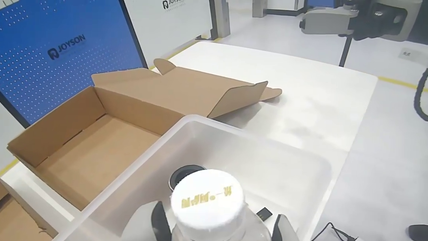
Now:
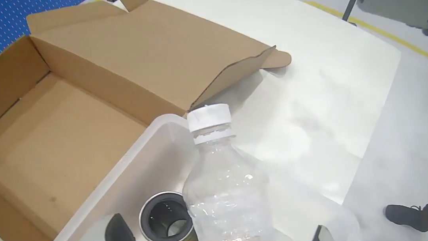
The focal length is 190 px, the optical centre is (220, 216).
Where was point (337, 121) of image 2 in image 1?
[324, 128]
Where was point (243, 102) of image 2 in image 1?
[246, 122]
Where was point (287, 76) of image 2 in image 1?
[280, 104]
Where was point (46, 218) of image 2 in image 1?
hidden
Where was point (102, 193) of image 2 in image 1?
[145, 160]
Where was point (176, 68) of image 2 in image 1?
[196, 101]
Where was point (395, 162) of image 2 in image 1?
[409, 184]
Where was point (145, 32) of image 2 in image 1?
[174, 85]
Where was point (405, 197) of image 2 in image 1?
[427, 216]
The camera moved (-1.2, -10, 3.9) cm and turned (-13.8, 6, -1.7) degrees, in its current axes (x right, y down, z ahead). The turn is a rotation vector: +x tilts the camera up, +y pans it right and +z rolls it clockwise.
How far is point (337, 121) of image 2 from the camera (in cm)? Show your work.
Same point in image 1: (324, 128)
Lens distortion: small
Corrected for the turn = (324, 128) rotated by (13.8, -6, 1.7) degrees = (316, 75)
Disparity in y = 75 − 121 = -46 px
Pixels from centre = 75 − 216 = -141 px
Depth = (focal length × move down − pixels from centre × move ahead) / disparity = (190 × (-10) − (-141) × 3.9) / (-46) = (-1900 − (-549.9)) / (-46) = -1350.1 / (-46) = 29.3 cm
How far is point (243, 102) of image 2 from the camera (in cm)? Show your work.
Same point in image 1: (246, 122)
Lens distortion: small
Corrected for the turn = (246, 122) rotated by (13.8, -6, 1.7) degrees = (232, 58)
Disparity in y = 58 − 102 = -44 px
Pixels from centre = 58 − 216 = -158 px
Depth = (focal length × move down − pixels from centre × move ahead) / disparity = (190 × (-10) − (-158) × 3.9) / (-44) = (-1900 − (-616.2)) / (-44) = -1283.8 / (-44) = 29.2 cm
